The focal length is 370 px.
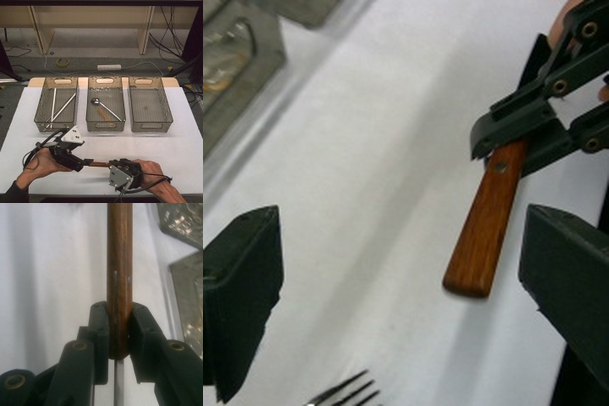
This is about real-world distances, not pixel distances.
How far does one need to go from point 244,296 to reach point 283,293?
0.140 meters

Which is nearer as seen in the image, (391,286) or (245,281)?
(245,281)

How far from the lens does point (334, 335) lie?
198 mm

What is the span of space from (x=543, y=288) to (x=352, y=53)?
24.6cm

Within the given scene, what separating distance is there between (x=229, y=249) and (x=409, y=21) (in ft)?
0.935

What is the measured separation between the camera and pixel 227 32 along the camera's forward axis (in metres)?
0.199

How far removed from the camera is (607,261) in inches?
2.95

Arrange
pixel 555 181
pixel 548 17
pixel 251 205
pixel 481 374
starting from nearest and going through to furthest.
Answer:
pixel 481 374, pixel 251 205, pixel 555 181, pixel 548 17

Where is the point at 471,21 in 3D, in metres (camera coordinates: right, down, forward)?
(0.054, -0.152, 0.312)

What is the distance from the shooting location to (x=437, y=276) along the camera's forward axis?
8.57 inches

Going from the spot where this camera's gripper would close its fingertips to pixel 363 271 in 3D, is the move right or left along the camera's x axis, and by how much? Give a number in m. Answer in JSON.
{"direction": "left", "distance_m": 0.025}

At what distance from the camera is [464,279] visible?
0.449 ft

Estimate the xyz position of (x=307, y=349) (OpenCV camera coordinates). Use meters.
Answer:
(-0.054, 0.079, 0.193)

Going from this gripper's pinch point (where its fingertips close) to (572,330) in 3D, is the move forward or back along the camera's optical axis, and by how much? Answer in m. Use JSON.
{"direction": "back", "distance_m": 0.028}

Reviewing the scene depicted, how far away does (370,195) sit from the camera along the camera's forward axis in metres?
0.235

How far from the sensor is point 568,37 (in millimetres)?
149

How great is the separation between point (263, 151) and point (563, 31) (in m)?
0.185

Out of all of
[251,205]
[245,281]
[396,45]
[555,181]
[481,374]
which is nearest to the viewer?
[245,281]

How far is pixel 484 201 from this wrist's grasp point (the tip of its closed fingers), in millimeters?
53

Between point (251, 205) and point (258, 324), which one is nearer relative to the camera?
point (258, 324)

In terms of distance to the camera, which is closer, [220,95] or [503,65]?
[220,95]

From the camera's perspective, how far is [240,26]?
20.8 centimetres

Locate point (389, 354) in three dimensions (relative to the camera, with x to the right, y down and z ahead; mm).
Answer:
(-9, 81, 197)

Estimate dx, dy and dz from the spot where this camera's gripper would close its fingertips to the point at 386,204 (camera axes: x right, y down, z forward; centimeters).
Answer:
(-1.2, -0.7, 12.0)

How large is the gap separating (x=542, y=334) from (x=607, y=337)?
148 millimetres

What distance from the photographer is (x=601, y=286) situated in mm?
76

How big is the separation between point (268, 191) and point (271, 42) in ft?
0.340
